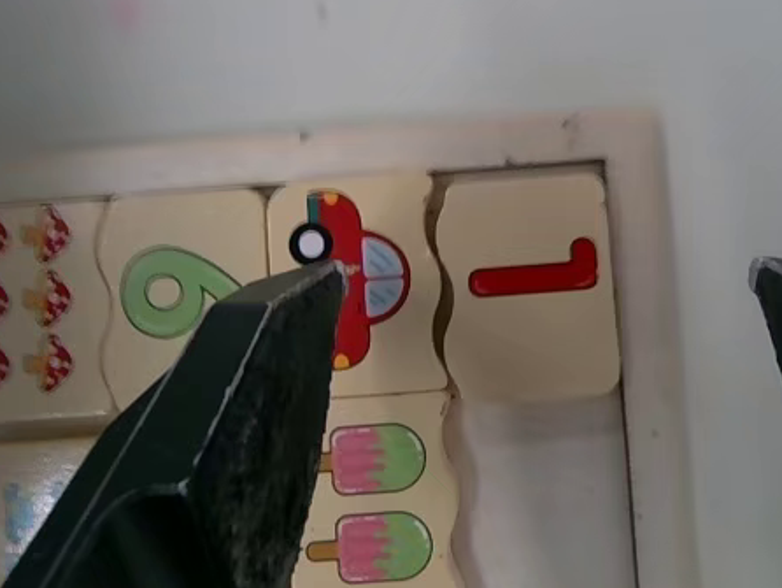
in camera coordinates (x right, y down, z forward), what is the position of the small tile? use mm.
7, 0, 110
